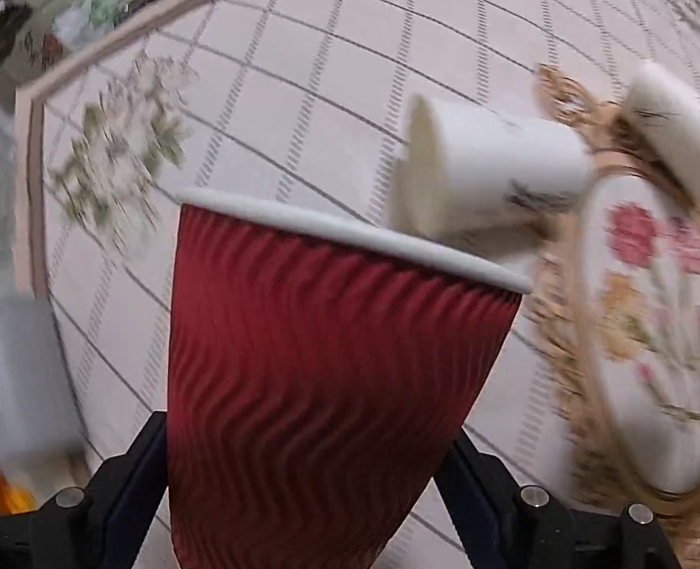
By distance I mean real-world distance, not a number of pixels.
Input: Measure the straight-line distance from the spot at (228, 50) to the spot at (315, 540).
Output: 33.0 centimetres
Input: Measure the straight-line distance from the spot at (430, 431) to the spot at (596, 391).
Output: 19.1 centimetres
Input: Measure the straight-line distance from the spot at (36, 233) to the spot at (492, 323).
Output: 35.0 centimetres
Input: In this picture, how far from the camera is the spot at (228, 50)?
Output: 27.6 centimetres
Input: I'm trying to figure out if the spot at (377, 163) or the spot at (430, 431) is closer to the camera. Which?
Output: The spot at (430, 431)
Input: Is the distance from the camera to the spot at (36, 233) smaller than the distance from the camera to the spot at (492, 323)?
Output: Nope
Input: how much further back is the spot at (596, 391) compared to the spot at (315, 540)
Output: 13.1 centimetres
